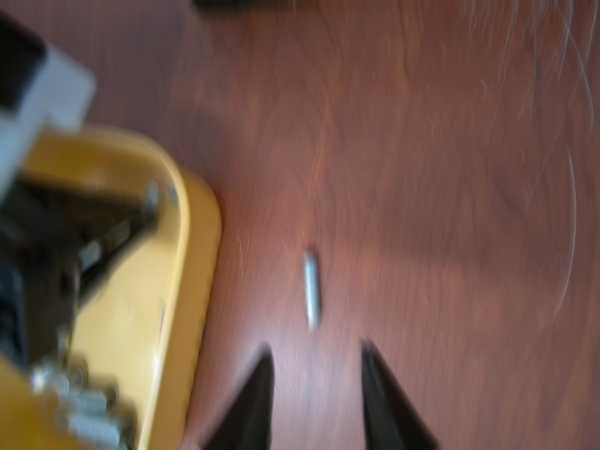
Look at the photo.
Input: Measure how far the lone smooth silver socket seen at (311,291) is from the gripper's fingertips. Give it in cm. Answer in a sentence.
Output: The straight-line distance between the gripper tips and the lone smooth silver socket seen at (311,291) is 9.5 centimetres.
